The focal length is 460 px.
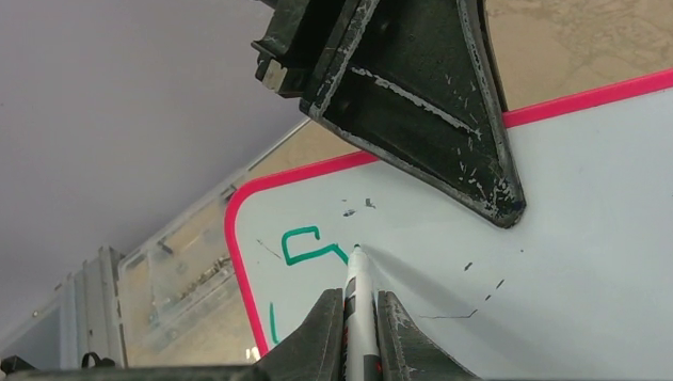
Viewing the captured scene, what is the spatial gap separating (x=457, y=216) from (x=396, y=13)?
76mm

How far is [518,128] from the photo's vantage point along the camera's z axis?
161mm

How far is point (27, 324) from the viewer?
0.667 metres

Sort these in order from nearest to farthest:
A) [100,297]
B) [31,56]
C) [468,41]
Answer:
[468,41] < [31,56] < [100,297]

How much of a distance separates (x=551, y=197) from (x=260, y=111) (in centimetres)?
55.1

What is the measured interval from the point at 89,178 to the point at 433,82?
0.581 metres

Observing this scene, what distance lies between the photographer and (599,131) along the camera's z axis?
150mm

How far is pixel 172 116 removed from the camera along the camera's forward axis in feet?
2.036

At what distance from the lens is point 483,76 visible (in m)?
0.149

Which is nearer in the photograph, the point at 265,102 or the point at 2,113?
the point at 2,113

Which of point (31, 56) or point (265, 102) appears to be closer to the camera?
point (31, 56)

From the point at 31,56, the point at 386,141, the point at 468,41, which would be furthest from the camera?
the point at 31,56

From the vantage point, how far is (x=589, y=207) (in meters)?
0.153

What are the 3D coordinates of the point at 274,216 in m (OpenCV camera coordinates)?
(-0.028, 0.012, 0.211)

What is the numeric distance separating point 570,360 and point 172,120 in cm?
57.2

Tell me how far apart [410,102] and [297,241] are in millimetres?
82

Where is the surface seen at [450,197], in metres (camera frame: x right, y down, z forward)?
(0.044, 0.003, 0.176)

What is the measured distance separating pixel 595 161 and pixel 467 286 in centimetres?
6.4

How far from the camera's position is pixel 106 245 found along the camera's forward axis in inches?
26.84

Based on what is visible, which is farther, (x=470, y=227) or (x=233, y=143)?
(x=233, y=143)

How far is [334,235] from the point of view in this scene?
0.199 m

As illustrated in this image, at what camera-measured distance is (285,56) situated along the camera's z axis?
0.506ft

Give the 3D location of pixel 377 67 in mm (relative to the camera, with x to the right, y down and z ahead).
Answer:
(14, -42, 162)
